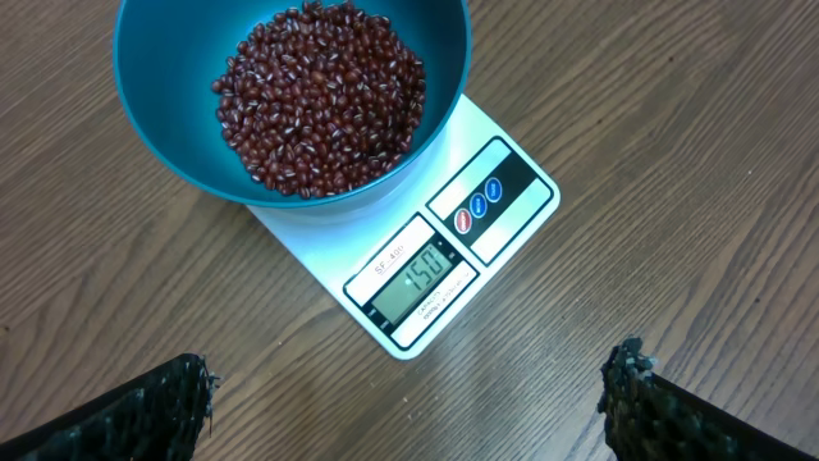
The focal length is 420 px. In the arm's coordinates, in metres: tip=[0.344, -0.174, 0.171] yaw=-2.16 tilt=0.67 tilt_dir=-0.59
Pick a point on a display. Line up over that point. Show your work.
Display: at (428, 266)
Where the gripper would land: (408, 342)
Error right in the image ≈ 0.011 m
Error up in the image ≈ 0.046 m
Image right, in the arm's axes = (cos(yaw), sin(yaw)) = (cos(-2.16), sin(-2.16)) = (-0.556, -0.831)
Image up, in the arm's axes = (-sin(yaw), cos(yaw)) = (0.831, -0.556)
Move = error right × image right + error up × image up = 0.011 × (-0.556, -0.831) + 0.046 × (0.831, -0.556) = (0.032, -0.035) m
Goal = tip + move = (0.344, -0.174) + (0.032, -0.035) = (0.376, -0.209) m
Distance to move = √(0.032² + (-0.035)²) = 0.047 m
Lined up to begin with (within 0.02 m)? 0.047 ≥ 0.02, so no
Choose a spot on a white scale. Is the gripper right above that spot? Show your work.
White scale: at (405, 245)
Where the gripper would land: (408, 342)
Error right in the image ≈ -0.003 m
Error up in the image ≈ 0.059 m
Image right, in the arm's axes = (cos(yaw), sin(yaw)) = (cos(-2.16), sin(-2.16)) = (-0.556, -0.831)
Image up, in the arm's axes = (-sin(yaw), cos(yaw)) = (0.831, -0.556)
Move = error right × image right + error up × image up = -0.003 × (-0.556, -0.831) + 0.059 × (0.831, -0.556) = (0.051, -0.030) m
Goal = tip + move = (0.344, -0.174) + (0.051, -0.030) = (0.395, -0.204) m
Distance to move = √(0.051² + (-0.030)²) = 0.059 m
Lined up (within 0.02 m)? 0.059 ≥ 0.02, so no
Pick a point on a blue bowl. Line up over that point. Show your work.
Blue bowl: at (177, 36)
Where the gripper would land: (408, 342)
Error right in the image ≈ -0.128 m
Error up in the image ≈ 0.163 m
Image right, in the arm's axes = (cos(yaw), sin(yaw)) = (cos(-2.16), sin(-2.16)) = (-0.556, -0.831)
Image up, in the arm's axes = (-sin(yaw), cos(yaw)) = (0.831, -0.556)
Move = error right × image right + error up × image up = -0.128 × (-0.556, -0.831) + 0.163 × (0.831, -0.556) = (0.207, 0.016) m
Goal = tip + move = (0.344, -0.174) + (0.207, 0.016) = (0.551, -0.158) m
Distance to move = √(0.207² + 0.016²) = 0.208 m
Lined up to begin with (within 0.02 m)? 0.208 ≥ 0.02, so no
